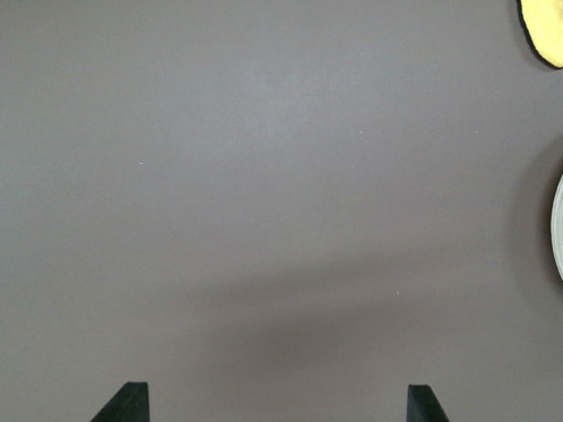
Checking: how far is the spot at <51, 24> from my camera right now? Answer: 55.3 cm
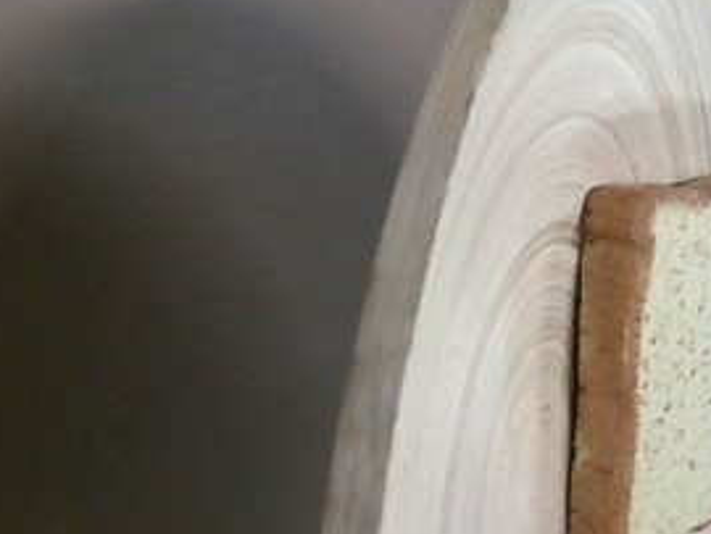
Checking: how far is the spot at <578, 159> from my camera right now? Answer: 23.9 cm
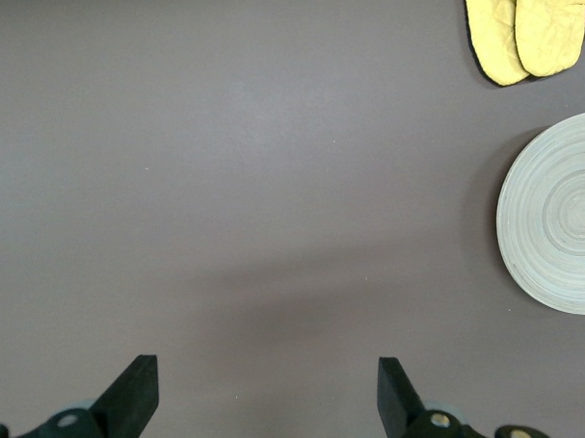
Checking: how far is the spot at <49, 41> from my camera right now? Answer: 52.7 cm
